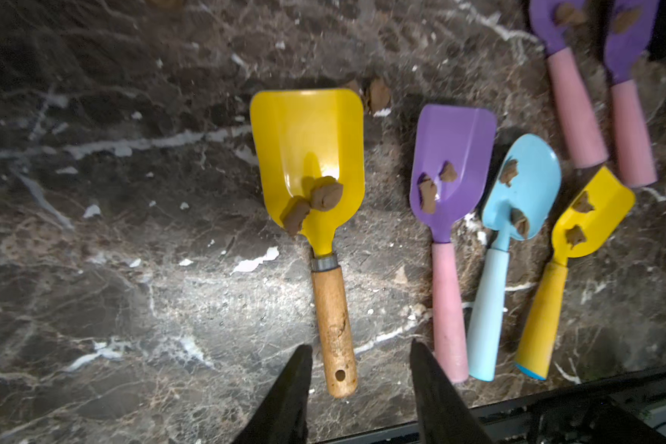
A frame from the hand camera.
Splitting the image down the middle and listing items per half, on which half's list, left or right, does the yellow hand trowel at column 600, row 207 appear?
right
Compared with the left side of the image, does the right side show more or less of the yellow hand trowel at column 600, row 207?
more
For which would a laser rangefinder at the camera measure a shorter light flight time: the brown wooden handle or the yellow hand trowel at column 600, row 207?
the brown wooden handle
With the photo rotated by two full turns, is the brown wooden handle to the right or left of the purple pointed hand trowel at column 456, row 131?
left
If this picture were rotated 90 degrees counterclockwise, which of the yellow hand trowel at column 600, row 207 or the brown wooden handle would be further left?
the yellow hand trowel
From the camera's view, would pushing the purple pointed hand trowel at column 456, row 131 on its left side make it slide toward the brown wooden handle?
no
